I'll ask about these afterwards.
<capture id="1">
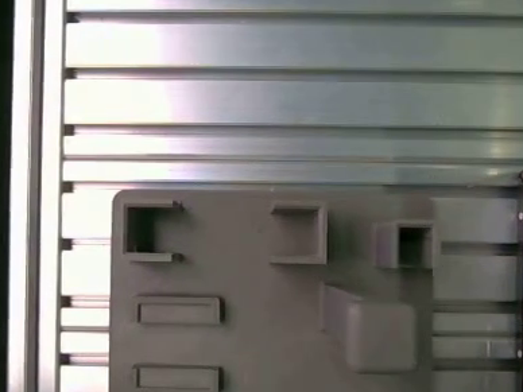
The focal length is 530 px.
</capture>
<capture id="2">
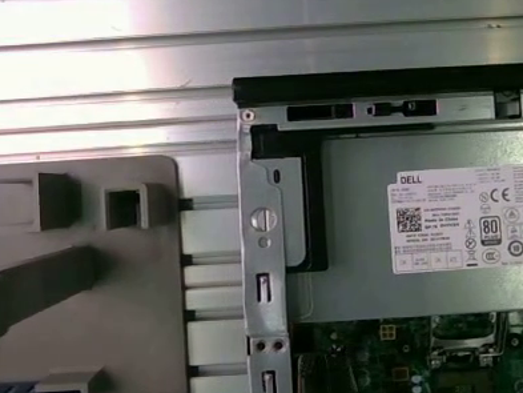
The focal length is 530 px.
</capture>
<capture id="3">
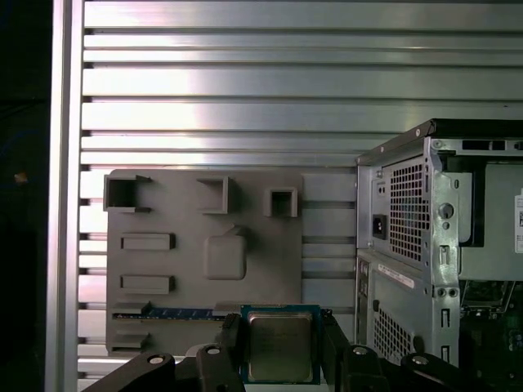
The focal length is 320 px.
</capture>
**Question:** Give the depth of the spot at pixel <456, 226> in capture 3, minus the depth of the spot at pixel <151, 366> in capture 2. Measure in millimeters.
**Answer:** -187

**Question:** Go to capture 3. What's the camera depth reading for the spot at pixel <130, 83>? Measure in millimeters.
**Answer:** 373

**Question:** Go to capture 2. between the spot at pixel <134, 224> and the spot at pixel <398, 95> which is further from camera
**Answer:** spot at pixel <134, 224>

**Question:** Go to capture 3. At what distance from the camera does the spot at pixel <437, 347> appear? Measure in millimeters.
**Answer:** 193

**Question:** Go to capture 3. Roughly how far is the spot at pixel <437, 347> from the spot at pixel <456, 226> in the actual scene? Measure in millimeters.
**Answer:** 74

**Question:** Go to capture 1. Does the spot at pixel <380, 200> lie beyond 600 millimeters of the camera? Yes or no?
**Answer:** no

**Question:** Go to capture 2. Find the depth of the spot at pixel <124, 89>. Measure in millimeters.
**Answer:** 386

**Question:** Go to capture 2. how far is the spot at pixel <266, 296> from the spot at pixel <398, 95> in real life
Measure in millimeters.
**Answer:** 95

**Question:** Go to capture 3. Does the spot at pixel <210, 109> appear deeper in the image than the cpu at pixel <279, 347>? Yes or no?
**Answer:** yes

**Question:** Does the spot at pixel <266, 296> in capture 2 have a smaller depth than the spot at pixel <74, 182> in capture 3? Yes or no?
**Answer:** yes

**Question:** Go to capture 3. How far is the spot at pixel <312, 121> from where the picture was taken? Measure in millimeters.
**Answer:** 369

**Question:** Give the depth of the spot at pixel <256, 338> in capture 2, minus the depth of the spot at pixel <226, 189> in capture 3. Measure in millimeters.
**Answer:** -115

